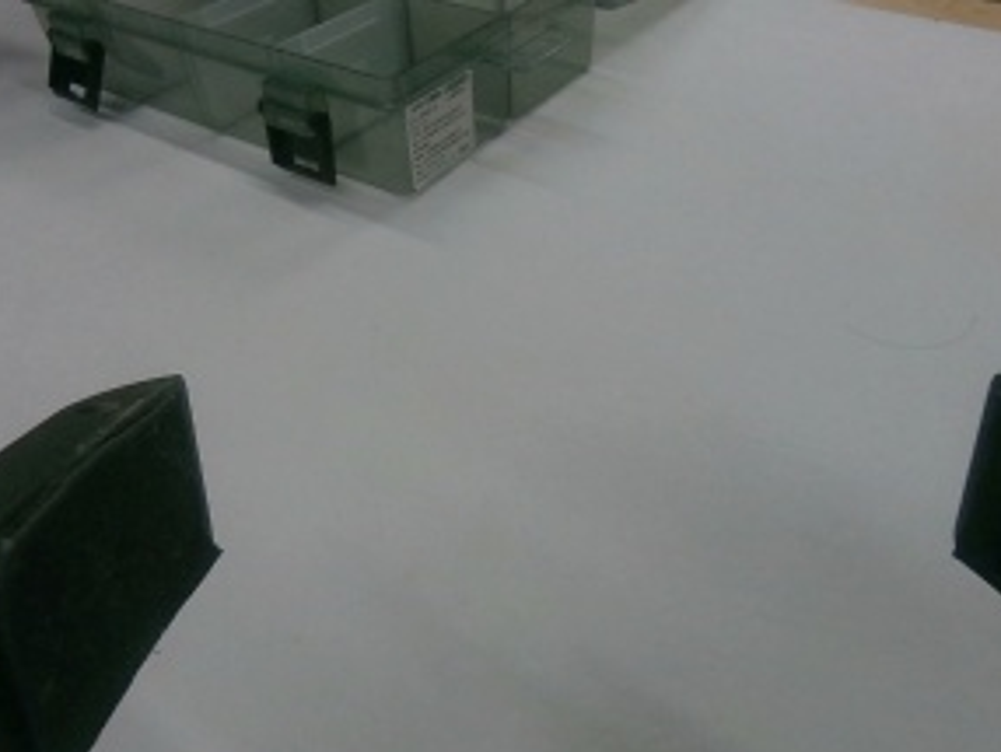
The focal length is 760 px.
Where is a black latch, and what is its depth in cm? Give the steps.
Pixel: (295, 113)
Opposite edges: (293, 93), (302, 173)
Size in pixels = √((302 − 293)² + (173 − 93)²) = 81 px
Actual size ≈ 2.7 cm
Distance = focal length × actual size ÷ size in pixels = 760 × 2.7 ÷ 81 = 25.3 cm
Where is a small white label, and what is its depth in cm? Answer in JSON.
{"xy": [442, 113], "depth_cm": 25.0}
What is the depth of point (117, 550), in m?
0.071
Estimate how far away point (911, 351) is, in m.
0.203
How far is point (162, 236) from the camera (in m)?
0.247
